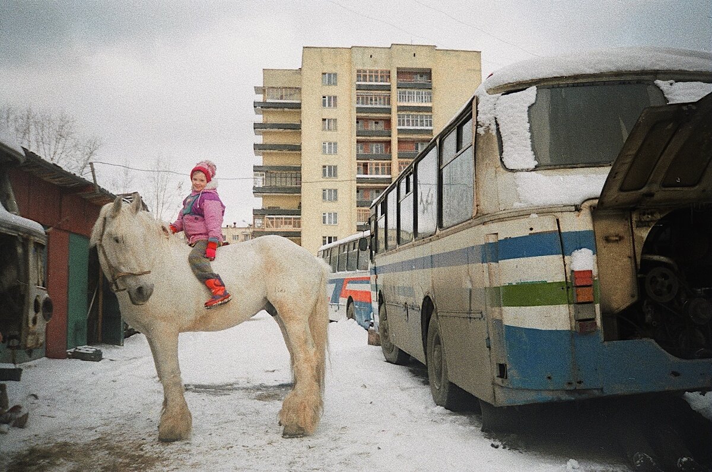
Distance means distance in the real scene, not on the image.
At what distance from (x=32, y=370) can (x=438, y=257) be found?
606 centimetres

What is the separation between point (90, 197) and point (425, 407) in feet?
26.9

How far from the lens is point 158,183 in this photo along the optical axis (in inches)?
377

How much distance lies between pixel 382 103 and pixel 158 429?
50858 mm

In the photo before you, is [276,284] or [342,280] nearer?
[276,284]

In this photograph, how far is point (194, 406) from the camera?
20.6 feet

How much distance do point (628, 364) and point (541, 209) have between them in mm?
1284

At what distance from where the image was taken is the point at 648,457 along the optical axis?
3.84 metres

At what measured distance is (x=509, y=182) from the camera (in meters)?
4.26

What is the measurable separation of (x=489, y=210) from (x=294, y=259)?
2228 millimetres

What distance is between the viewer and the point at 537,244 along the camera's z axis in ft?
13.1

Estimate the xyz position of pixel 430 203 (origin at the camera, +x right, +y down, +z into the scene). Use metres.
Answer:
(0.92, -0.40, 6.69)

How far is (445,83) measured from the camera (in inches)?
2111

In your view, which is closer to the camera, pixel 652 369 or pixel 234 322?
pixel 652 369

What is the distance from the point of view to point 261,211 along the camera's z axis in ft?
179

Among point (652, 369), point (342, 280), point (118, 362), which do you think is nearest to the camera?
point (652, 369)

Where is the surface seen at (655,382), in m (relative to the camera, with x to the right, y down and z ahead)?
(2.17, 1.06, 3.91)

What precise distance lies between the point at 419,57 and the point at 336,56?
8321 mm

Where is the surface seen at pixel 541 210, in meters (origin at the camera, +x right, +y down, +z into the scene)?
(1.39, -0.19, 4.04)

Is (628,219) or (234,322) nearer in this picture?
(628,219)

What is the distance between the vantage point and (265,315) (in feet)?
87.5

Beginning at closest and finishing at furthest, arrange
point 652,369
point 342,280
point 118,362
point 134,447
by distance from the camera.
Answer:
point 652,369 → point 134,447 → point 118,362 → point 342,280

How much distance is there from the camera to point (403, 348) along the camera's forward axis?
27.1ft
